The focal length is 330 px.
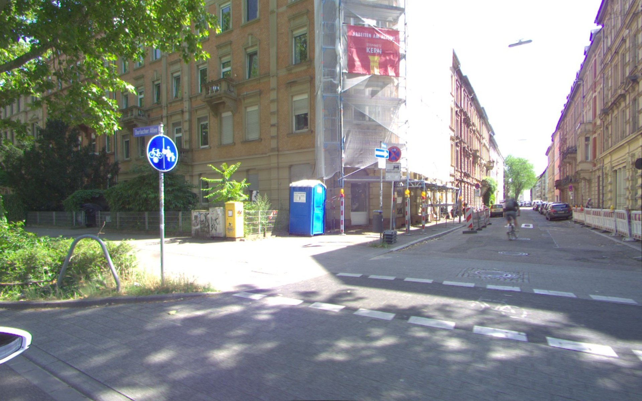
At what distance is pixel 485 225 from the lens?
2050cm

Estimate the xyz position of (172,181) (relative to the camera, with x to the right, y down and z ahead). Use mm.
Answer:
(-7071, -1124, 15599)

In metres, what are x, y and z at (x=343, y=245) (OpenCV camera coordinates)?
(0.74, 1.26, 11.13)

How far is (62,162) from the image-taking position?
2153cm

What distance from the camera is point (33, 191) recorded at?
2123cm

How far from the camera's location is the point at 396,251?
10639 millimetres

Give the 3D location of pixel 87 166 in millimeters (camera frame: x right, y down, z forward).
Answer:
(-16633, -2748, 23315)

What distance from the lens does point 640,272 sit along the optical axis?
6.98 meters

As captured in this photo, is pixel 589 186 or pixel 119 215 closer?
pixel 119 215

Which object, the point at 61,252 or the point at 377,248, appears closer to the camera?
the point at 61,252

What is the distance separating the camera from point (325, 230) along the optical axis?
47.3 feet

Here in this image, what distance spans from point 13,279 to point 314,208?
31.0 ft

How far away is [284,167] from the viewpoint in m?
18.5

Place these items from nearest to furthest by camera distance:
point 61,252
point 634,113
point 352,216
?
point 61,252 → point 352,216 → point 634,113

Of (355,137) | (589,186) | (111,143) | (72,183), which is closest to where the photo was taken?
(355,137)

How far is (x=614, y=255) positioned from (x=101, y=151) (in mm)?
29796

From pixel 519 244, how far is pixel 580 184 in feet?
122

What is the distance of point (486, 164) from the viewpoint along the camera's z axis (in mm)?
59111

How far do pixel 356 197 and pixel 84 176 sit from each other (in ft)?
64.3

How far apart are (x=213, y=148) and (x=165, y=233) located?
875 centimetres

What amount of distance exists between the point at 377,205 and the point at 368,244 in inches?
237

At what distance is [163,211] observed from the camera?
1702cm

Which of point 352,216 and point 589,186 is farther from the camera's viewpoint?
point 589,186
